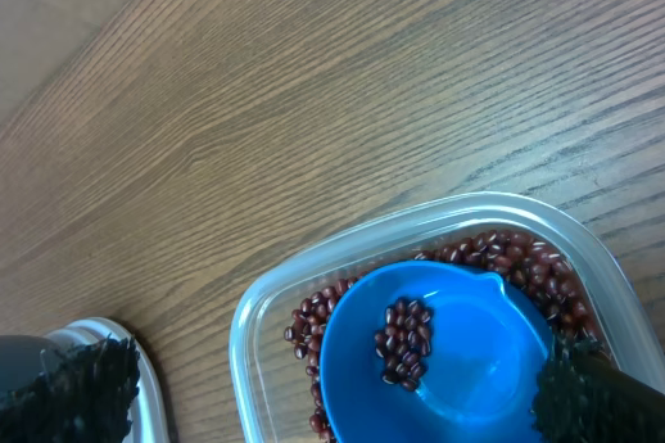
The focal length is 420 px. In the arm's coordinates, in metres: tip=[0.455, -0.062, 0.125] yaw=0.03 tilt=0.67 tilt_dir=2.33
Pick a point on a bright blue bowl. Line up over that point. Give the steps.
Bright blue bowl: pixel (467, 405)
Spot straight below the gripper: (451, 300)
Offset right in the image ≈ 0.007 m
Offset up in the image ≈ -0.044 m
Image right, in the arm's axes = (cos(yaw), sin(yaw)) = (cos(0.03), sin(0.03)) = (1.000, 0.030)
Image up, in the arm's axes = (-sin(yaw), cos(yaw)) = (-0.030, 1.000)
Move = offset right · image right + offset up · image up = 0.007 · (1.000, 0.030) + (-0.044) · (-0.030, 1.000) = (0.008, -0.044) m
Goal = tip + move = (0.455, -0.062) + (0.008, -0.044) = (0.463, -0.106) m
Length of the move = √(0.008² + (-0.044)²) = 0.045 m
Lined up before the move (within 0.02 m)? 0.045 ≥ 0.02, so no
